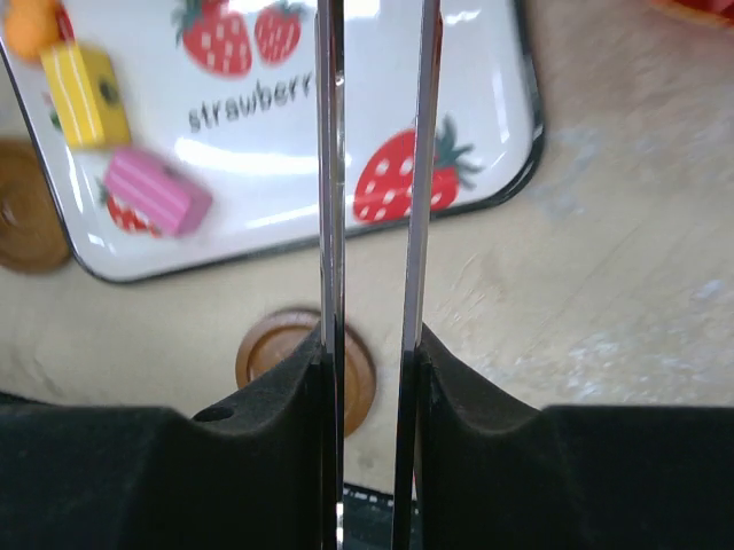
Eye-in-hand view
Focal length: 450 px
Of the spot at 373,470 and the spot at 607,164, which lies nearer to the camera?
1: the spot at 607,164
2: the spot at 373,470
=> 1
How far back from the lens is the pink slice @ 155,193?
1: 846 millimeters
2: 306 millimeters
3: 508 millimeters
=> 2
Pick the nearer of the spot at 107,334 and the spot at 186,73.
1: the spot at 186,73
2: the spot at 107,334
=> 1
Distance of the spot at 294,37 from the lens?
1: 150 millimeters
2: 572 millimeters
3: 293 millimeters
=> 3
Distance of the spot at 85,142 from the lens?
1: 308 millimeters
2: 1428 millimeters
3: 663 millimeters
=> 1
